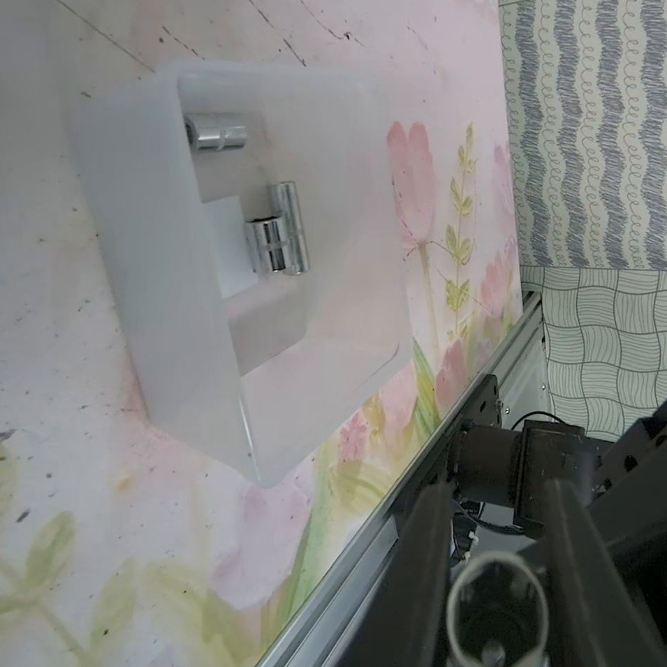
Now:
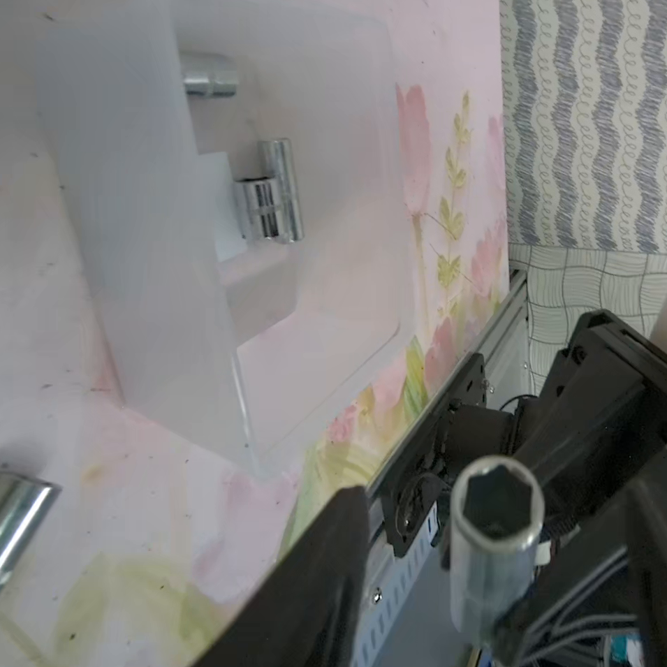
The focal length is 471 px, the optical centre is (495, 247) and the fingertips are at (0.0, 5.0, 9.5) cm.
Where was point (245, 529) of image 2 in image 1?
[261, 541]
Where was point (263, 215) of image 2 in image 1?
[271, 251]
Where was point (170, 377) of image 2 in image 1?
[187, 398]
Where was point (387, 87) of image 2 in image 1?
[382, 134]
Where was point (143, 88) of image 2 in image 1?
[157, 156]
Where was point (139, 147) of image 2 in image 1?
[156, 202]
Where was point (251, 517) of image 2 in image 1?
[266, 530]
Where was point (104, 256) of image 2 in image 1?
[131, 294]
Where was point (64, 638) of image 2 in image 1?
[98, 633]
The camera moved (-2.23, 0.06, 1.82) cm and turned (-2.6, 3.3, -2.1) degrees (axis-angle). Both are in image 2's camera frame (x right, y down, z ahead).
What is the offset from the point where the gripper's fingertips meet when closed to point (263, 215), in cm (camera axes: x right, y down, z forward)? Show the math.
In image 1: (271, 251)
Lens distortion: small
Corrected for the turn = (271, 251) rotated by (2.6, -3.3, 2.1) degrees = (237, 220)
Disparity in x = 237 - 263 = -26 px
Pixels from centre = 237 - 495 = -258 px
Depth = (focal length · move right - pixels from centre · move ahead) / disparity = (471 · (-2.23) - (-258) · 1.82) / (-26) = (-1050.33 - (-469.56)) / (-26) = -580.77 / (-26) = 22.3 cm
Right of the camera = (x - centre x) · depth / focal length = (263 - 495) · 22.3 / 471 = -11.0 cm
Down from the camera = (y - centre y) · depth / focal length = (215 - 247) · 22.3 / 471 = -1.5 cm
From the fingertips = (right, down, depth) - fingertips = (-11.0, -1.5, 22.3) - (0.0, 5.0, 9.5) = (-11.0, -6.5, 12.8) cm
Between the fingers? no
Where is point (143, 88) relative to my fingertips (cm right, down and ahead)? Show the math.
In image 1: (157, 156)
Lens distortion: small
Corrected for the turn = (157, 156) rotated by (2.6, -3.3, 2.1) degrees = (114, 115)
Disparity in x = 114 - 143 = -29 px
Pixels from centre = 114 - 495 = -381 px
Depth = (focal length · move right - pixels from centre · move ahead) / disparity = (471 · (-2.23) - (-381) · 1.82) / (-29) = (-1050.33 - (-693.42)) / (-29) = -356.91 / (-29) = 12.3 cm
Right of the camera ≈ -9.2 cm
Down from the camera ≈ -3.9 cm
From the fingertips = (right, down, depth) - fingertips = (-9.2, -3.9, 12.3) - (0.0, 5.0, 9.5) = (-9.2, -8.9, 2.8) cm
Between the fingers? no
